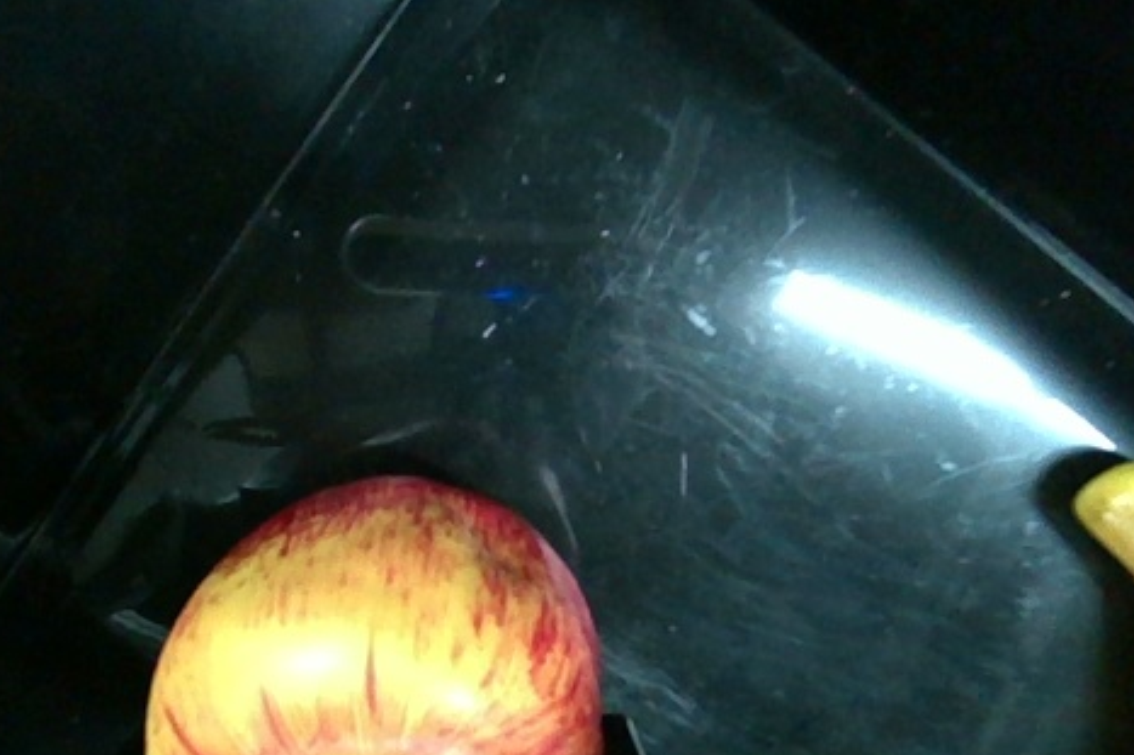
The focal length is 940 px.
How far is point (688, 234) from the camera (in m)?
0.17
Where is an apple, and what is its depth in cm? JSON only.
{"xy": [372, 736], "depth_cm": 11.5}
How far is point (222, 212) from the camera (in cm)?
15.8
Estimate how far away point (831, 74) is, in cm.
16.1
